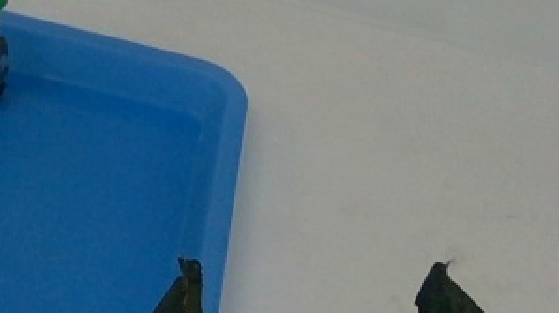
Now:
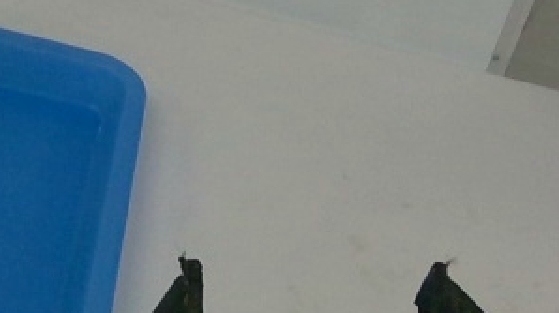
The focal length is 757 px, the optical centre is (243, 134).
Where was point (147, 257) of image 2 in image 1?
[250, 264]
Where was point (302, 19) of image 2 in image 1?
[399, 25]
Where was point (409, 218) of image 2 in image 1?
[513, 229]
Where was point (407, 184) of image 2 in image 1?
[511, 194]
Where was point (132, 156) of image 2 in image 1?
[233, 162]
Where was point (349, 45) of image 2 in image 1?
[448, 51]
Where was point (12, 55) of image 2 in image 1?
[116, 62]
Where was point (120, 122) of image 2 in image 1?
[222, 128]
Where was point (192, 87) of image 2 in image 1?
[289, 93]
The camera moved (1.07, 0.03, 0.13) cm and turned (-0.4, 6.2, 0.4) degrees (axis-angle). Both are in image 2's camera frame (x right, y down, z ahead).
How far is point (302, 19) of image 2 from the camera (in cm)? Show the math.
Same point in image 1: (399, 25)
Lens distortion: small
With the camera's turn undone = (399, 25) rotated by (0.4, -6.2, -0.4) degrees = (314, 21)
Shift in x = 314 − 302 = 12 px
Pixels from centre = 314 − 243 = 71 px
Depth = (focal length × move right − pixels from centre × move ahead) / shift = (757 × 1.07 − 71 × 0.13) / 12 = (809.99 − 9.23) / 12 = 800.76 / 12 = 66.7 cm
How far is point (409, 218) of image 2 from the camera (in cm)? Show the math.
Same point in image 1: (513, 229)
Lens distortion: small
With the camera's turn undone = (513, 229) rotated by (0.4, -6.2, -0.4) degrees = (424, 219)
Shift in x = 424 − 409 = 15 px
Pixels from centre = 424 − 243 = 181 px
Depth = (focal length × move right − pixels from centre × move ahead) / shift = (757 × 1.07 − 181 × 0.13) / 15 = (809.99 − 23.53) / 15 = 786.46 / 15 = 52.4 cm
